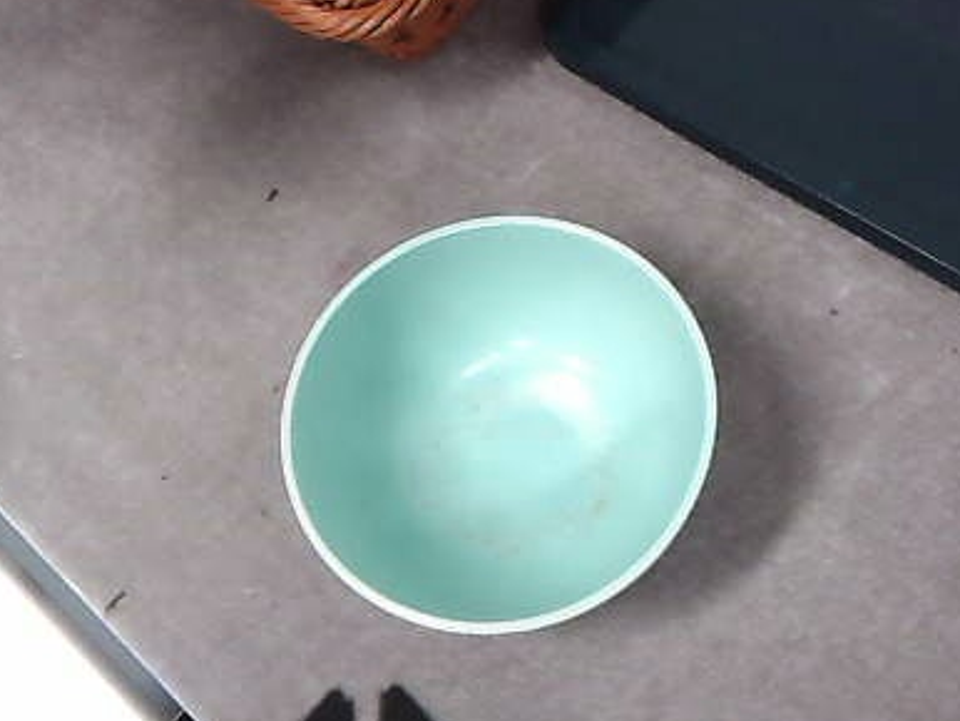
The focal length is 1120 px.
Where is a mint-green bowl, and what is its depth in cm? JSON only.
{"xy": [498, 423], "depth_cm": 36.2}
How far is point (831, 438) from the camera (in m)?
0.33
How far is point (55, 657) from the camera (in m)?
0.39
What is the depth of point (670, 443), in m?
0.32
